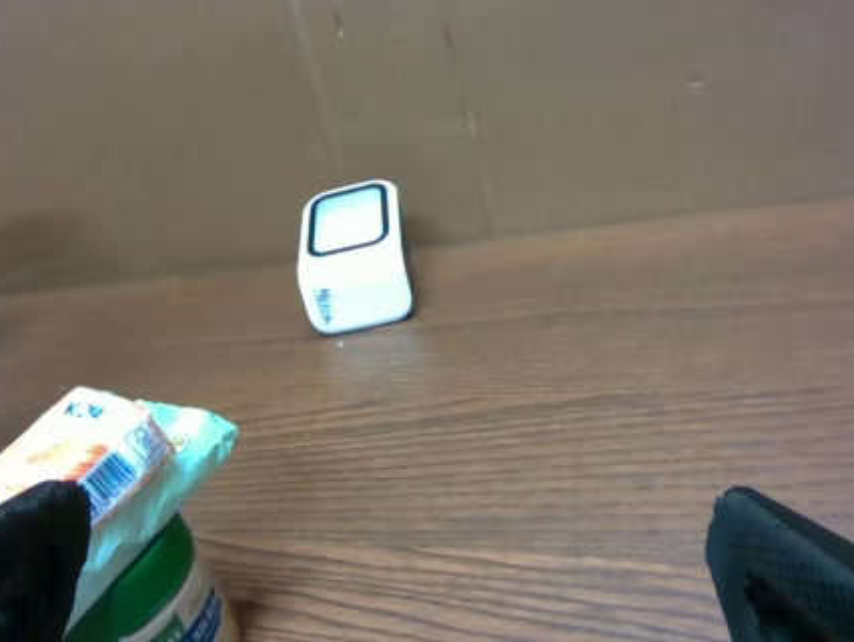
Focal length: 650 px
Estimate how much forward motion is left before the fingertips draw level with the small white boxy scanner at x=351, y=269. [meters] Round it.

0.41m

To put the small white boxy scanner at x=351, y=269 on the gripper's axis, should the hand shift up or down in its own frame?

down

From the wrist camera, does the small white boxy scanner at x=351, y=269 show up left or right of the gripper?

left

